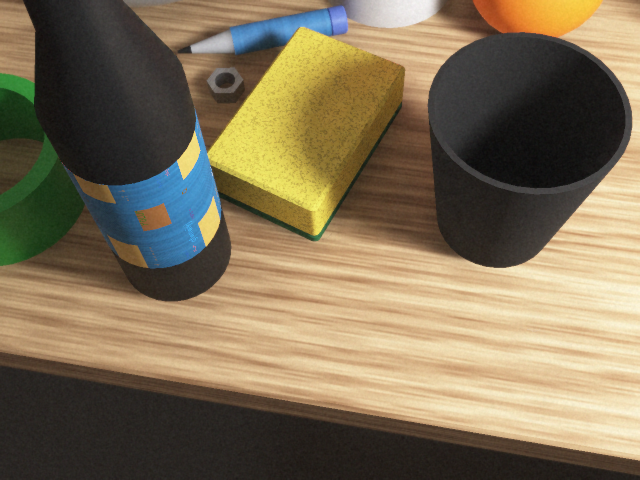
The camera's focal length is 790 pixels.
The nut near (224, 78) is at a depth of 485 mm.
The real-world distance between the nut near (224, 78) and the cup near (520, 139) is approximately 182 mm.
The marker near (271, 32) sits 487 mm from the camera.
From the sponge near (306, 132) to the marker near (271, 32) it is 96 mm.
Along the camera's viewing axis, the sponge near (306, 132) is 426 mm out.
